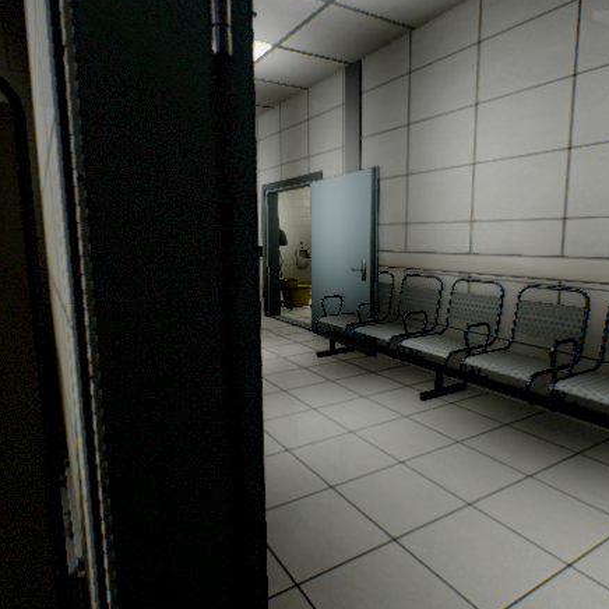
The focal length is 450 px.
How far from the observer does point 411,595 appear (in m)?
1.70

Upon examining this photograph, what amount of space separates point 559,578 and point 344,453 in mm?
1301

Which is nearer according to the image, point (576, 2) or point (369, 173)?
point (576, 2)

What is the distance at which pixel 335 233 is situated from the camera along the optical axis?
540cm

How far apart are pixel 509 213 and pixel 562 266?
24.7 inches

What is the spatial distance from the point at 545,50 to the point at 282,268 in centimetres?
886

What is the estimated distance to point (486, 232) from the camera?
3.75 meters

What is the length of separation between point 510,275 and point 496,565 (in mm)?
2311

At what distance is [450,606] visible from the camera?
64.6 inches

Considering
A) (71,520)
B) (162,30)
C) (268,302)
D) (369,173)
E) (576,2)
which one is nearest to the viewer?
(162,30)

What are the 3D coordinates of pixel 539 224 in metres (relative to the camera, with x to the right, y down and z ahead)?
(1.78, -0.61, 3.35)

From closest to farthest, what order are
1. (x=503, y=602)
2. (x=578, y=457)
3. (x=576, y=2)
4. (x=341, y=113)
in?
(x=503, y=602)
(x=578, y=457)
(x=576, y=2)
(x=341, y=113)

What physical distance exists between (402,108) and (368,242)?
1.38 metres

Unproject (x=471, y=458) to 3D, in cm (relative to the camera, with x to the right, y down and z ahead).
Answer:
(102, 93, 271)

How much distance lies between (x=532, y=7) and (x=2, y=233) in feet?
12.4

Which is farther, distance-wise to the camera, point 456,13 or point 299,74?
point 299,74

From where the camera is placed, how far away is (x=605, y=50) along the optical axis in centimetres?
286

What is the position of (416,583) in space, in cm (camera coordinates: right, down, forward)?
(44, 109, 176)

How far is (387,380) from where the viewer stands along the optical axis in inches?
165

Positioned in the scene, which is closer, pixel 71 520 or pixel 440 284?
pixel 71 520

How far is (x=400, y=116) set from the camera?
4509 millimetres

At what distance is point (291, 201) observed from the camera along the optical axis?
38.0 feet

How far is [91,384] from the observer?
2.39 ft
